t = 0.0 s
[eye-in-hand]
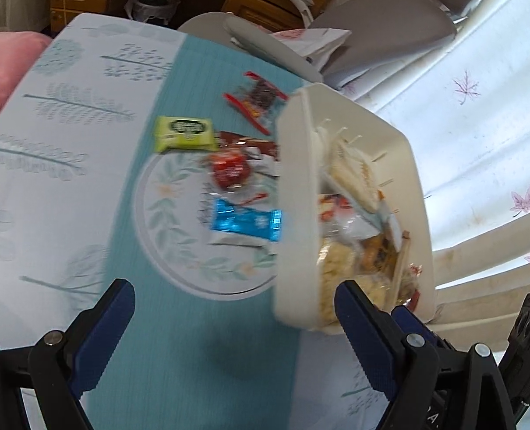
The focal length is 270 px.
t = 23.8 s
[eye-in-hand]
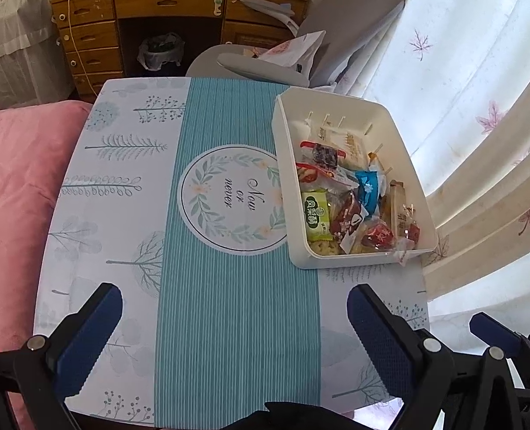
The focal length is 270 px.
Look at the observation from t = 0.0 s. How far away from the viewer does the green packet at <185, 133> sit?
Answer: 30.0 cm
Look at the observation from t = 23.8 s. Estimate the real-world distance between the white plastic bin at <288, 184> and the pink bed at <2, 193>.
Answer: 71.8 cm
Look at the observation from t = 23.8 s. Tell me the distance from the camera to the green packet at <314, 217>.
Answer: 37.0 cm
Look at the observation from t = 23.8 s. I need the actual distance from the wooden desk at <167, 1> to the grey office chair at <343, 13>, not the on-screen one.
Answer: 74.2 cm
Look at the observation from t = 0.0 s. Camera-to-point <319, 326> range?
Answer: 22.2 cm
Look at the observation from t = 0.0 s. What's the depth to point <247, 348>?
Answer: 27.4 cm
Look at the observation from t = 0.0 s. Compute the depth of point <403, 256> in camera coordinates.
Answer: 35.2 cm
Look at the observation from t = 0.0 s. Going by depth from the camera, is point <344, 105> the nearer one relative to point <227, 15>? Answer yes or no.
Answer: yes
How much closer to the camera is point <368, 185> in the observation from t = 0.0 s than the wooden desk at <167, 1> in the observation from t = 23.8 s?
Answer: 44.9 cm
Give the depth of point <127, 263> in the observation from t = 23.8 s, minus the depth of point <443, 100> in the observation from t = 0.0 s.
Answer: -5.7 cm
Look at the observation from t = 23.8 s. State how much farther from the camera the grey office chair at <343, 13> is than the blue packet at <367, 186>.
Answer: 23.7 cm
